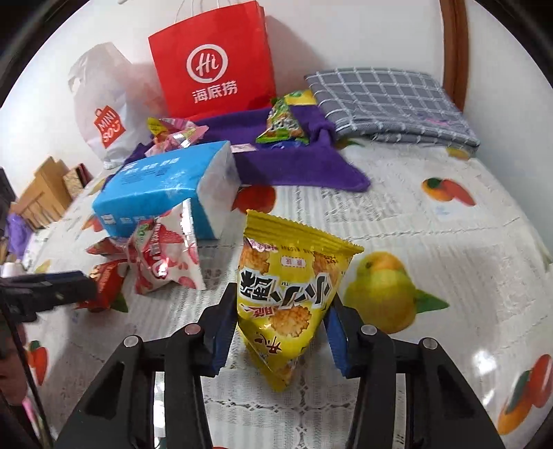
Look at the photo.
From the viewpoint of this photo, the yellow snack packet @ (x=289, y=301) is eight centimetres away.
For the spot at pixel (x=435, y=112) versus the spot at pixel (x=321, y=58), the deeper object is the spot at pixel (x=321, y=58).
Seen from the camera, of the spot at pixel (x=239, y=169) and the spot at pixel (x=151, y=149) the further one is the spot at pixel (x=151, y=149).
